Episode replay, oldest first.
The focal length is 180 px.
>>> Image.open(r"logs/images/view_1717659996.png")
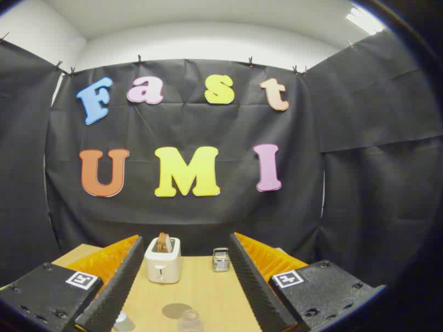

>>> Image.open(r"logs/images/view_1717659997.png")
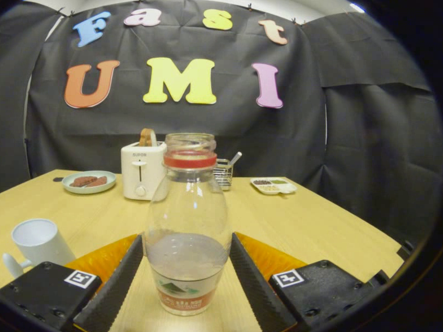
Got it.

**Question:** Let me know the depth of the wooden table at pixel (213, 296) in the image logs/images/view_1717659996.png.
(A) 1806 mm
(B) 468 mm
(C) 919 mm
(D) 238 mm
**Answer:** B

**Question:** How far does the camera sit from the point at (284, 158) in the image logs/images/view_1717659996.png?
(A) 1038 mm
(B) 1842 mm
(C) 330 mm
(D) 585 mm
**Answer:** A

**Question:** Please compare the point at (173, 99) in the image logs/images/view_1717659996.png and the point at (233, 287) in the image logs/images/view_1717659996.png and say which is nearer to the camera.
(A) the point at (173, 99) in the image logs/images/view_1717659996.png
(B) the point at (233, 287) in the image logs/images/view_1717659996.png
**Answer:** B

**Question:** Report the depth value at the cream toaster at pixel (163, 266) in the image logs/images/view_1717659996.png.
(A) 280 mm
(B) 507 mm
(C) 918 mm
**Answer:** B

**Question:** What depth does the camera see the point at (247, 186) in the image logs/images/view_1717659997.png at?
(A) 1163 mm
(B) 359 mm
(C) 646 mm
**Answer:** C

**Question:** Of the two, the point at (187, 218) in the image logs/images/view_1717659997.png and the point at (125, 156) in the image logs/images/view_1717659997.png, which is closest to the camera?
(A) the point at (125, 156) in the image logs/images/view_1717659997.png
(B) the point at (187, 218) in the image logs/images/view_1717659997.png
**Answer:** B

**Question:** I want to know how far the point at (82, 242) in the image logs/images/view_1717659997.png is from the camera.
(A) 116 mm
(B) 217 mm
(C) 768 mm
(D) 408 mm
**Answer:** B

